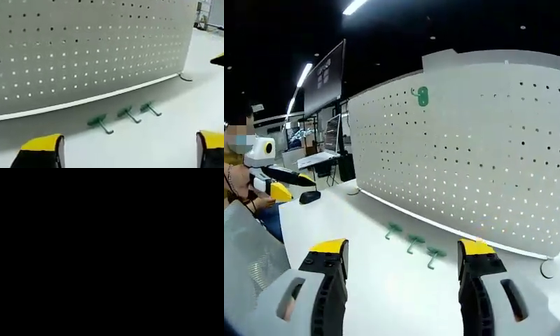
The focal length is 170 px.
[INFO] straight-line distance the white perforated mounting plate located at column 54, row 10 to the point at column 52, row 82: 0.14 m
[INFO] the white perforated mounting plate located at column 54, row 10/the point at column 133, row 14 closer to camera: the white perforated mounting plate located at column 54, row 10
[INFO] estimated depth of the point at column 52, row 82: 0.34 m
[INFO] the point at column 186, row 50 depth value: 0.57 m
